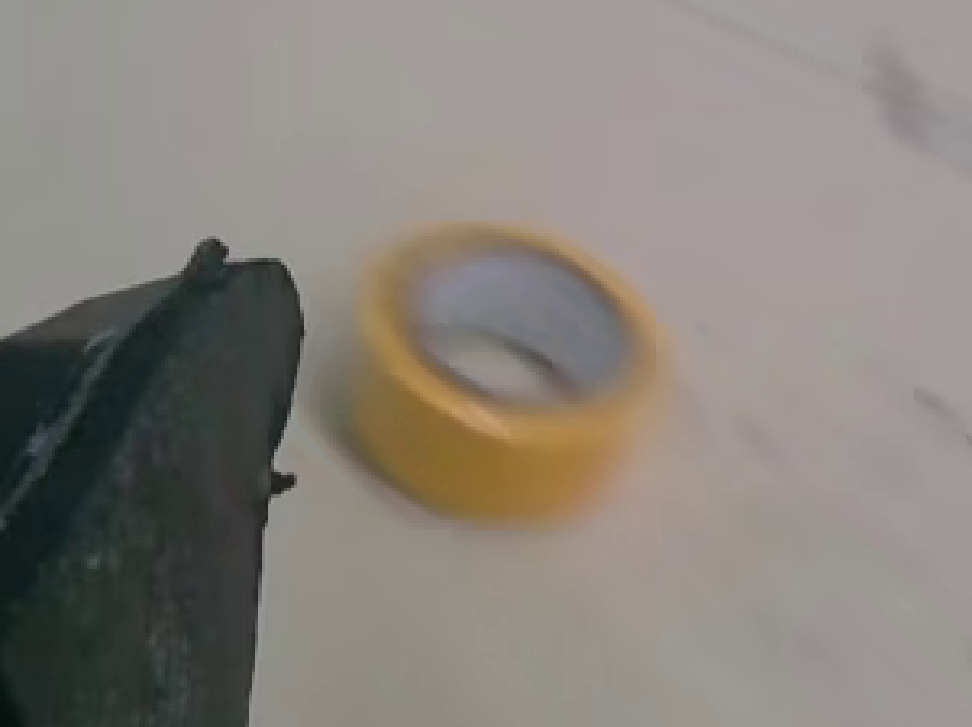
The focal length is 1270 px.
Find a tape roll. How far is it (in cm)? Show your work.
Pixel: (466, 302)
Opposite edges: (358, 361), (658, 383)
Size in pixels = √((658 - 358)² + (383 - 361)²) = 301 px
Physical size ≈ 4.9 cm
Depth = focal length × physical size / size in pixels = 1270 × 4.9 / 301 = 20.7 cm
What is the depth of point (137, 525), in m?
0.066
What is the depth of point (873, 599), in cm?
21.5
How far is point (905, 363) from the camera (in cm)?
27.5
